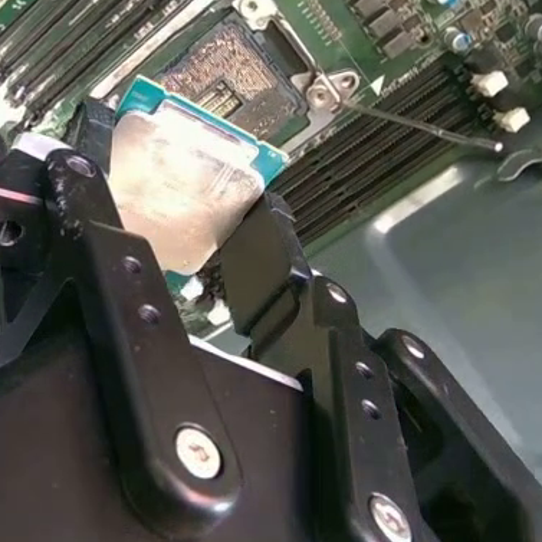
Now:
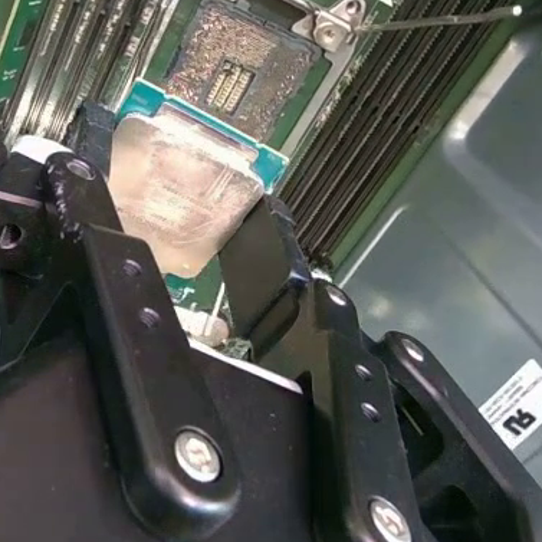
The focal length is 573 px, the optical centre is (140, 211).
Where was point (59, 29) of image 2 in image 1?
out of view
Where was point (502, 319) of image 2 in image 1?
hidden
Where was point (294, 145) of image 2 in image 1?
hidden
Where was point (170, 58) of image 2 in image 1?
[173, 56]
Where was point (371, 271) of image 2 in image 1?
hidden
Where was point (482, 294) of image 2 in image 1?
hidden
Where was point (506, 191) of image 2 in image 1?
[411, 291]
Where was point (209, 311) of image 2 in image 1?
hidden
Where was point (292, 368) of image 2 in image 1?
on the gripper
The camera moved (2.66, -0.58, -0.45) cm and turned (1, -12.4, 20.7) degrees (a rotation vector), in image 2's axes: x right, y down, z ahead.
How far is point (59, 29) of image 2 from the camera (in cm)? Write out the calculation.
Match in image 1: out of view, so can't triangulate
Depth by eye ≈ 21.5 cm
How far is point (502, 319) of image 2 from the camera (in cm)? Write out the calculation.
Match in image 1: hidden, so can't triangulate
Depth by eye ≈ 18.0 cm
